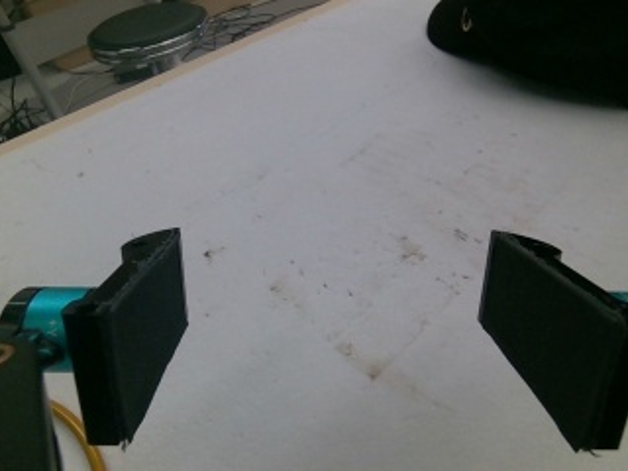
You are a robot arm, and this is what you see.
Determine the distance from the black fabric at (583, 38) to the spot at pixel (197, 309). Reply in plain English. Just about 327 mm.
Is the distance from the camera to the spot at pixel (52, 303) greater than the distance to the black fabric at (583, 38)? no
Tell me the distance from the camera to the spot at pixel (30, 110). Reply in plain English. About 1783 mm.
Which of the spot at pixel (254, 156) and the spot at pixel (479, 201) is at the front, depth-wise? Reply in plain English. The closer one is the spot at pixel (479, 201).
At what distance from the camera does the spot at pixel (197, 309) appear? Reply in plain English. The camera is 226 mm from the spot at pixel (197, 309).
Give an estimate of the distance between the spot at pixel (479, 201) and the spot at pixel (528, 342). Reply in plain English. Around 191 mm, point to point.
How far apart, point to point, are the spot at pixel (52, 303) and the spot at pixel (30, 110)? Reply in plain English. approx 2150 mm
